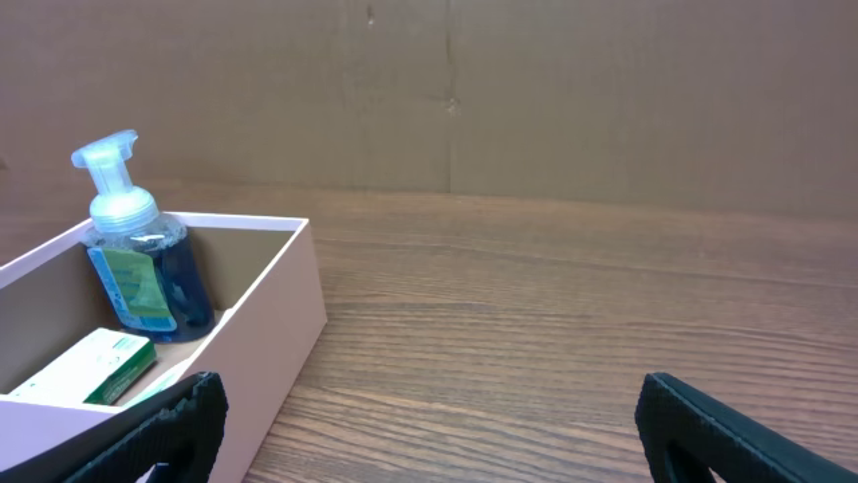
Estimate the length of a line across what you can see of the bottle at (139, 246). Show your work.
Real size ≈ 16.9 cm
Opposite edges: (90, 145), (185, 340)
Size in the image = sqrt((185 - 90)^2 + (340 - 145)^2) = 217 px
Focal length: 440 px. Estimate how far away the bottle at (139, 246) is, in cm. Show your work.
Distance from the camera = focal length * real size / size in the image = 440 * 16.9 / 217 = 34.3 cm
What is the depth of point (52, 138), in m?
0.726
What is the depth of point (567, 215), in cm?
56.5
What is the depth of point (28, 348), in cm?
30.9
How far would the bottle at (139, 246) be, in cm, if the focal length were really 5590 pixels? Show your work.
Distance from the camera = focal length * real size / size in the image = 5590 * 16.9 / 217 = 435.4 cm
